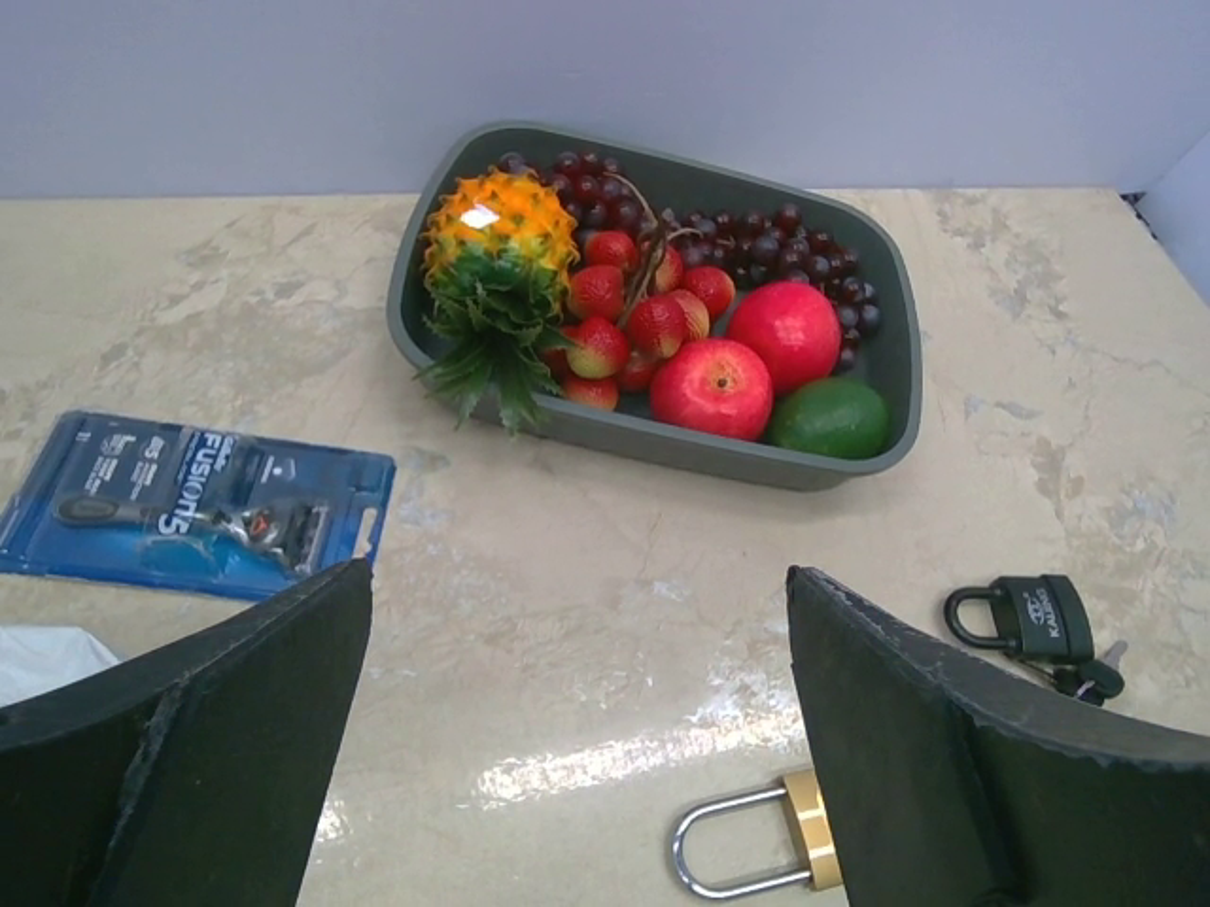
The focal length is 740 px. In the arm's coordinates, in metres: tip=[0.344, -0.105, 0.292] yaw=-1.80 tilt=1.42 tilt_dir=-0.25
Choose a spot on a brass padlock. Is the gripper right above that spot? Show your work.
Brass padlock: pixel (800, 788)
Where the gripper would land: (510, 795)
Offset right in the picture ≈ 0.155 m
Offset up in the picture ≈ 0.005 m
Picture right, in the arm's axes = (cos(yaw), sin(yaw)) = (cos(-1.80), sin(-1.80)) = (-0.227, -0.974)
Picture up, in the arm's axes = (-sin(yaw), cos(yaw)) = (0.974, -0.227)
Move = offset right × picture right + offset up × picture up = 0.155 × (-0.227, -0.974) + 0.005 × (0.974, -0.227) = (-0.030, -0.152) m
Goal = tip + move = (0.344, -0.105) + (-0.030, -0.152) = (0.314, -0.257) m
Distance to move = √((-0.030)² + (-0.152)²) = 0.155 m
Lined up (within 0.02 m)? 0.155 ≥ 0.02, so no
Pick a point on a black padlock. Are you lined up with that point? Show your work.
Black padlock: pixel (1040, 615)
Where the gripper would land: (510, 795)
Offset right in the picture ≈ 0.325 m
Offset up in the picture ≈ 0.109 m
Picture right, in the arm's axes = (cos(yaw), sin(yaw)) = (cos(-1.80), sin(-1.80)) = (-0.227, -0.974)
Picture up, in the arm's axes = (-sin(yaw), cos(yaw)) = (0.974, -0.227)
Move = offset right × picture right + offset up × picture up = 0.325 × (-0.227, -0.974) + 0.109 × (0.974, -0.227) = (0.032, -0.341) m
Goal = tip + move = (0.344, -0.105) + (0.032, -0.341) = (0.376, -0.446) m
Distance to move = √(0.032² + (-0.341)²) = 0.342 m
Lined up (within 0.02 m)? 0.342 ≥ 0.02, so no
